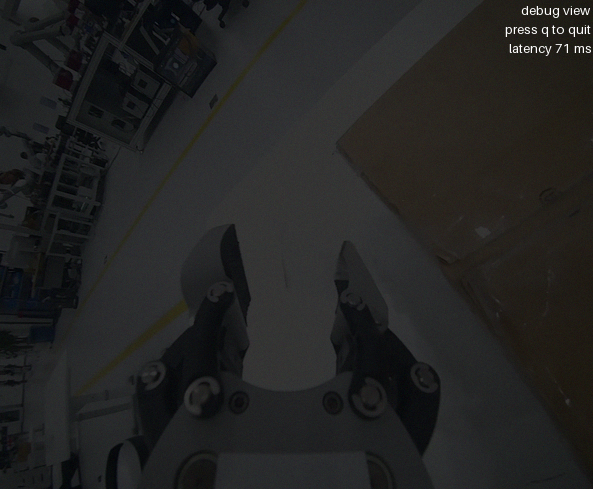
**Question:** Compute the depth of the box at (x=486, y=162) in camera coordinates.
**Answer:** ~10.8 cm

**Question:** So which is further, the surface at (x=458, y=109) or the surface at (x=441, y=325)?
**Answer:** the surface at (x=441, y=325)

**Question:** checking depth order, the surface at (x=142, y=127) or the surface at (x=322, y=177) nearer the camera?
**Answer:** the surface at (x=322, y=177)

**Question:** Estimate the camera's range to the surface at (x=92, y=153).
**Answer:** ~428.8 cm

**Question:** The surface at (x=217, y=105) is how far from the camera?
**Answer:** ~194.7 cm

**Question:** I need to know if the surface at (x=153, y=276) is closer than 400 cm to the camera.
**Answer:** yes

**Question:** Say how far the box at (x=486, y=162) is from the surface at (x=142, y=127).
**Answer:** ~362.4 cm

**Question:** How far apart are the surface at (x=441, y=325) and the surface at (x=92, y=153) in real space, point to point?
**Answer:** ~616.3 cm

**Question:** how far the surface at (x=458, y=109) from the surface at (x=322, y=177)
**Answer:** ~25.7 cm

